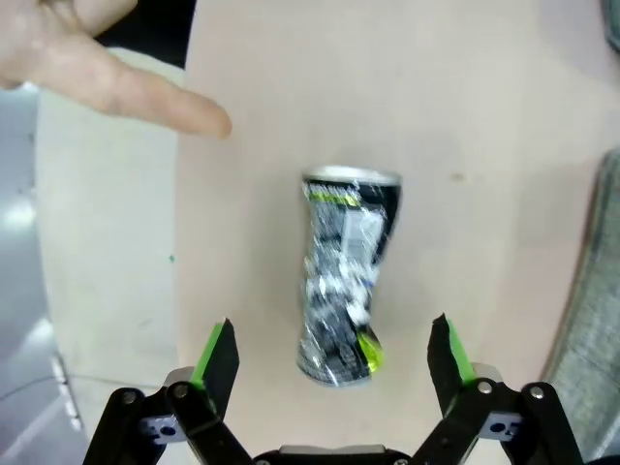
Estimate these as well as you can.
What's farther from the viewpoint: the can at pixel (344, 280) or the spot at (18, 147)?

Between the can at pixel (344, 280) and the spot at (18, 147), the greater distance from the camera belongs to the spot at (18, 147).

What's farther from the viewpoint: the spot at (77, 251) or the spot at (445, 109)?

Between the spot at (77, 251) and the spot at (445, 109), the greater distance from the camera belongs to the spot at (77, 251).

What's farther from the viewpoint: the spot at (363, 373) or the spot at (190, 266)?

Between the spot at (363, 373) and the spot at (190, 266), the greater distance from the camera belongs to the spot at (190, 266).

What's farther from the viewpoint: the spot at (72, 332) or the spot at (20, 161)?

Between the spot at (72, 332) and the spot at (20, 161), the greater distance from the camera belongs to the spot at (72, 332).

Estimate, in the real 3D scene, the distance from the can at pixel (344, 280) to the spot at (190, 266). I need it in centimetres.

The vector from the can at pixel (344, 280) to the spot at (190, 266) has a length of 10.6 cm.

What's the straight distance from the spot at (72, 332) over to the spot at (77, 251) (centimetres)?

Between the spot at (72, 332) and the spot at (77, 251), the distance is 41.6 cm.

